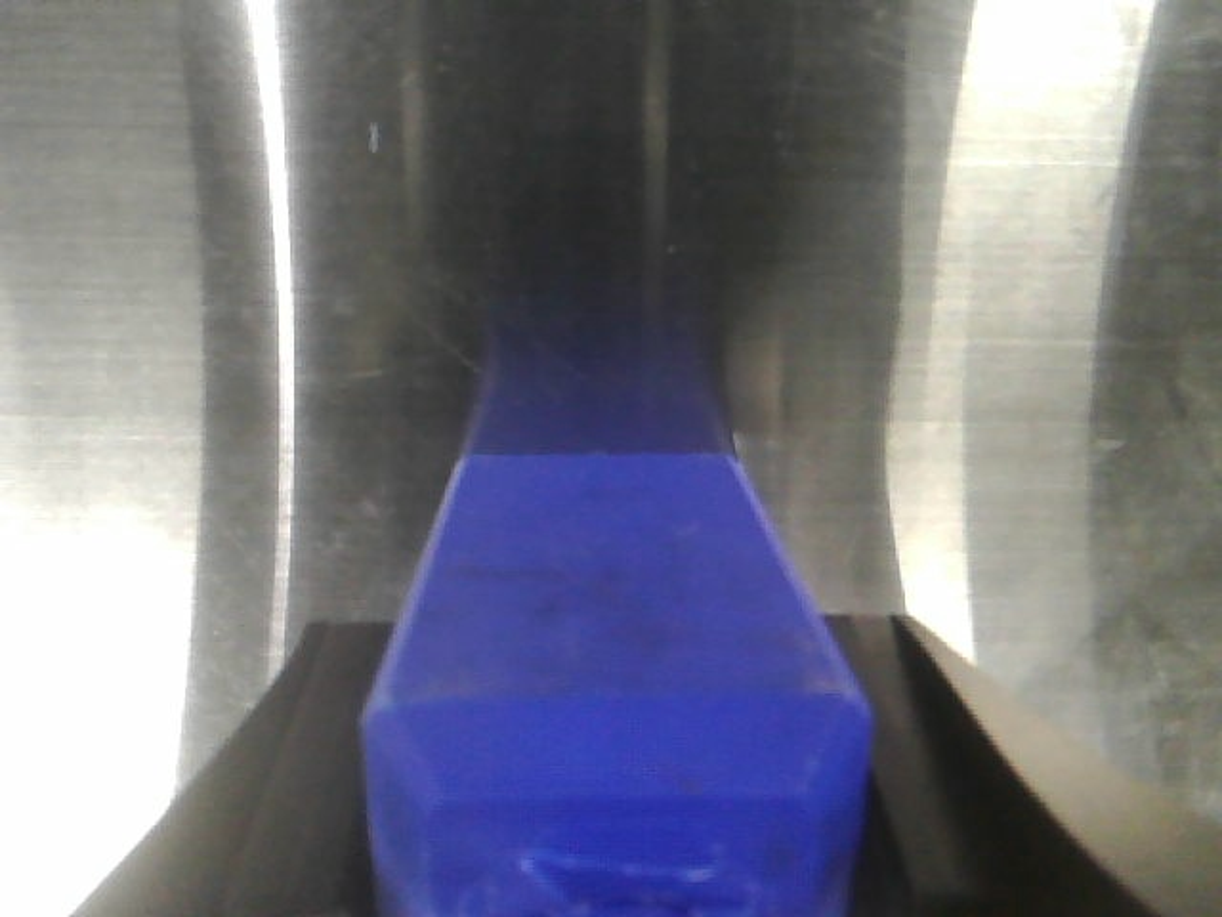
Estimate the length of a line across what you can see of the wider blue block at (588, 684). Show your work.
Physical span ≈ 3.7 cm
Opposite edges: (377, 684), (854, 684)
Apparent span = 854 − 377 = 477 px
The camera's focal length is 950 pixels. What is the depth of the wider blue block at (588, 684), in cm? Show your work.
Depth = focal length × physical span / apparent span = 950 × 3.7 / 477 = 7.4 cm
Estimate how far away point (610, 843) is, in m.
0.07
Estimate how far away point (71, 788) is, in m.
0.16
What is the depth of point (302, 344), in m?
0.14
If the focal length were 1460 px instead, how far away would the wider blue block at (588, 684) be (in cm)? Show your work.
Depth = focal length × physical span / apparent span = 1460 × 3.7 / 477 = 11.3 cm
